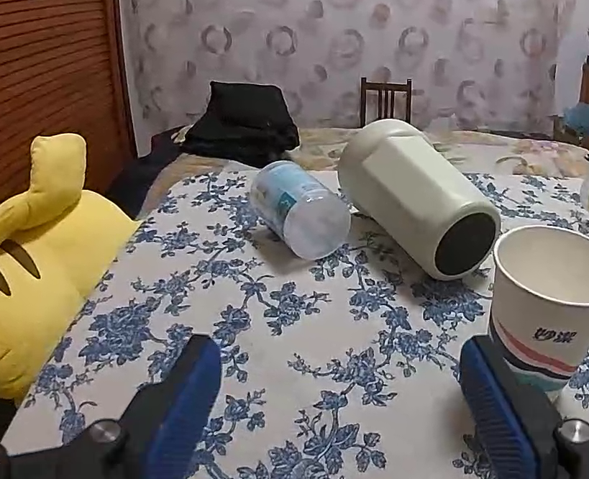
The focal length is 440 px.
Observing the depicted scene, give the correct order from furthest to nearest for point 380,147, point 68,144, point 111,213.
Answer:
1. point 111,213
2. point 68,144
3. point 380,147

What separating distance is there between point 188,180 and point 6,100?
54.7 centimetres

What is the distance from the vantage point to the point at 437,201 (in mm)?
286

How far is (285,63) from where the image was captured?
6.638 ft

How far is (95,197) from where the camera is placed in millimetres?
670

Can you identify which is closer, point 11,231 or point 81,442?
point 81,442

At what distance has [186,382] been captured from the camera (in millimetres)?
95

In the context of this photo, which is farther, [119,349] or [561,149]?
[561,149]

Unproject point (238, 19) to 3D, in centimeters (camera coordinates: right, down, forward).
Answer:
(-29.1, -105.0, 192.8)

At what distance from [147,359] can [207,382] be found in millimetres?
173

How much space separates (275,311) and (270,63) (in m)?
1.956

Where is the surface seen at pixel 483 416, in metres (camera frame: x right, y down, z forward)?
(0.042, 0.041, 0.088)

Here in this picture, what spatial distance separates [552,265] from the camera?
0.213 metres

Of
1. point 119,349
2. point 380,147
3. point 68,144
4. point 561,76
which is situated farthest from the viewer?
point 561,76

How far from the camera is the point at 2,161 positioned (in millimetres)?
723

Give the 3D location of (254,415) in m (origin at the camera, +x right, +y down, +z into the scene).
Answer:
(-0.023, 0.093, 0.221)

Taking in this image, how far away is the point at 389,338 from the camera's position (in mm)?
267

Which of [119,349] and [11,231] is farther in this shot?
[11,231]

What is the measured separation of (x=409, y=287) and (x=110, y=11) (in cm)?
120.7

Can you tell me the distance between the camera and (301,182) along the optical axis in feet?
1.128

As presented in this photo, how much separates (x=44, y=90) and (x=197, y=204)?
0.684 metres

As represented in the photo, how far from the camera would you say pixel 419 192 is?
0.300m

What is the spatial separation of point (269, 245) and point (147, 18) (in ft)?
6.747
